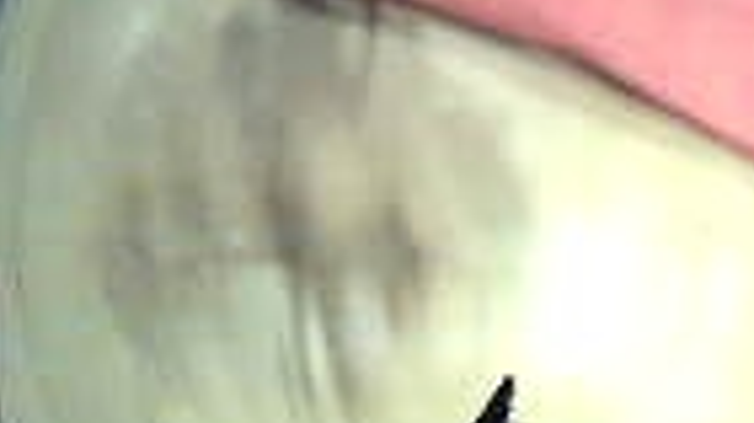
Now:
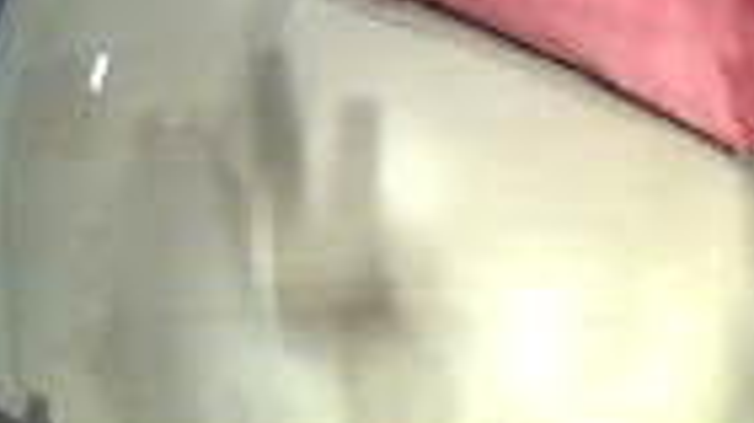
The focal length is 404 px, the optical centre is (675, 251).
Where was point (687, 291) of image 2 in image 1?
out of view
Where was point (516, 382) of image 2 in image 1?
out of view
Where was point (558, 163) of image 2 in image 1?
out of view
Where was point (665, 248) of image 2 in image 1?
out of view
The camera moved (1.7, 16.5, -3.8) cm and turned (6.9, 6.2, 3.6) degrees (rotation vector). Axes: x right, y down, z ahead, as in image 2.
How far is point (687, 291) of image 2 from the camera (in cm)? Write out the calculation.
Match in image 1: out of view, so can't triangulate
Depth: about 23.8 cm
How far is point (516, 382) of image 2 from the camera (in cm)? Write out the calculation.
Match in image 1: out of view, so can't triangulate
Depth: about 17.9 cm
